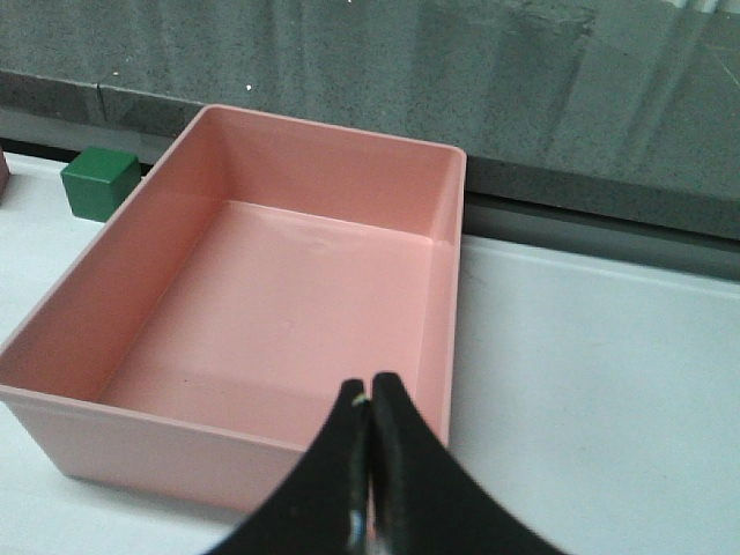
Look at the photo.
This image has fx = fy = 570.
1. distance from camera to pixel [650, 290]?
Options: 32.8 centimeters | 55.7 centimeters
55.7 centimeters
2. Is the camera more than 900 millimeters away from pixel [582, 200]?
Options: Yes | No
No
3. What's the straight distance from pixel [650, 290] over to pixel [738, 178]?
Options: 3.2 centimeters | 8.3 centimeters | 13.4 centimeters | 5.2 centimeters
13.4 centimeters
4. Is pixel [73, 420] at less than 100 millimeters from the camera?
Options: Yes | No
No
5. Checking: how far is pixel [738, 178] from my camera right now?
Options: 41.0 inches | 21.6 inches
21.6 inches
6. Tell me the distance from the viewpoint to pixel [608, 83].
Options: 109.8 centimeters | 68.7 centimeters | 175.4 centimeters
68.7 centimeters
